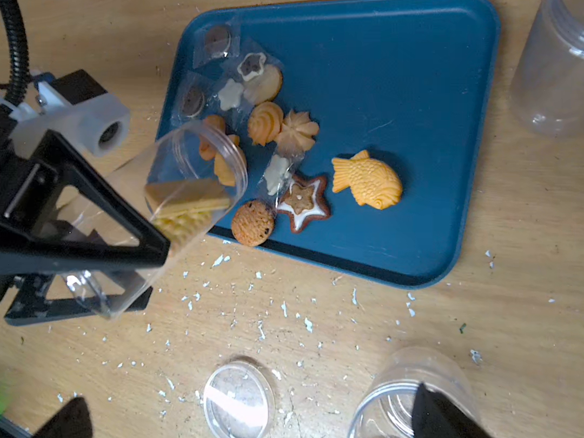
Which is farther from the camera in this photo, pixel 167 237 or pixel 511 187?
pixel 511 187

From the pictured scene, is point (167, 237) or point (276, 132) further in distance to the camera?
point (276, 132)

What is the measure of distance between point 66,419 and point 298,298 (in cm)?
24.7

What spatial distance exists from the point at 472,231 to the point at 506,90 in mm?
101

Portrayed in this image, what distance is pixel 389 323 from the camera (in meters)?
0.295

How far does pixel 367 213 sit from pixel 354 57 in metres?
0.132

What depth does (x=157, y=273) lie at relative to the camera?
0.605 ft

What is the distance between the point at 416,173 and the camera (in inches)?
11.80

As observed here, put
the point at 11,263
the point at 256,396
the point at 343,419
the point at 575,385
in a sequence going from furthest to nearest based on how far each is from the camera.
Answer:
the point at 256,396, the point at 343,419, the point at 575,385, the point at 11,263

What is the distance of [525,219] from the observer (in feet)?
0.899

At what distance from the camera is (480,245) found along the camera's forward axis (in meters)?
0.281

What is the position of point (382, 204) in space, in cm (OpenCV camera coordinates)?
(6.8, -1.1, 29.1)

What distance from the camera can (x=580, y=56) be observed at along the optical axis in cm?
18.6

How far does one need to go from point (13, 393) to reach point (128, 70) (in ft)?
1.344

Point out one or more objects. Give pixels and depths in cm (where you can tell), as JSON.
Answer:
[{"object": "tilted clear jar", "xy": [195, 168]}, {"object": "blue tray", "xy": [425, 111], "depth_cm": 30.4}]

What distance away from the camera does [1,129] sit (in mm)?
152

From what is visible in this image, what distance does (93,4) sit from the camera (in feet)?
1.563

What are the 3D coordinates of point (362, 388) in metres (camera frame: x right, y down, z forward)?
(0.052, 0.123, 0.295)
